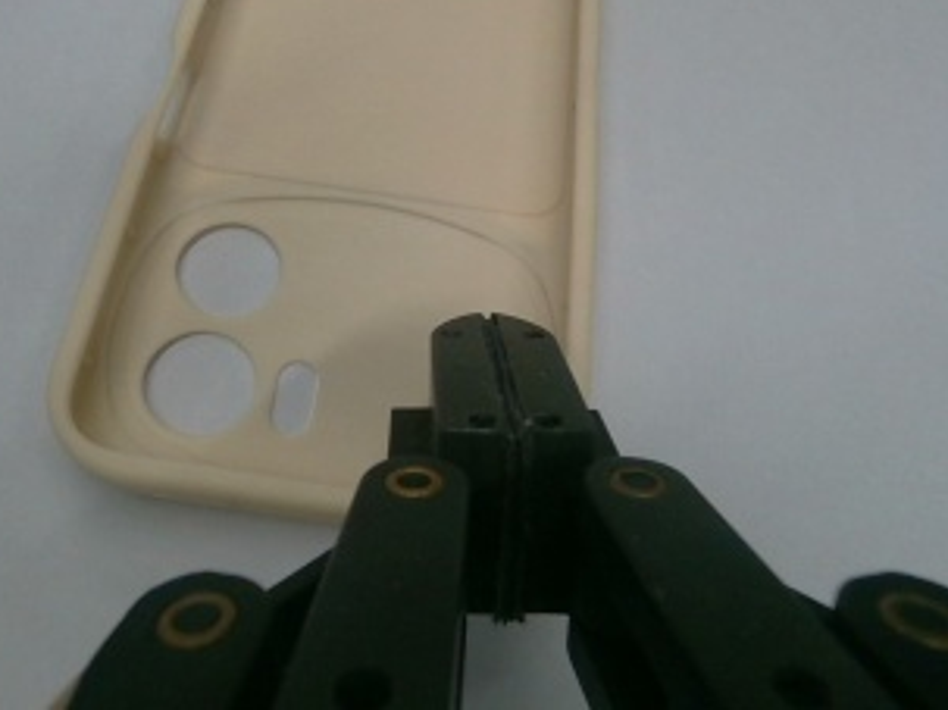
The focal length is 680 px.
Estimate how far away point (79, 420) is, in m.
0.105
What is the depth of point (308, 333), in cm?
10.1
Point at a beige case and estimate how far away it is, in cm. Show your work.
Pixel: (367, 129)
Opposite edges: (101, 232), (592, 241)
Size in the image = sqrt((592 - 101)^2 + (241 - 232)^2) = 491 px
Real size ≈ 8.1 cm
Depth = focal length * real size / size in the image = 680 * 8.1 / 491 = 11.2 cm
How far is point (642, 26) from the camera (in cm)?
15.0
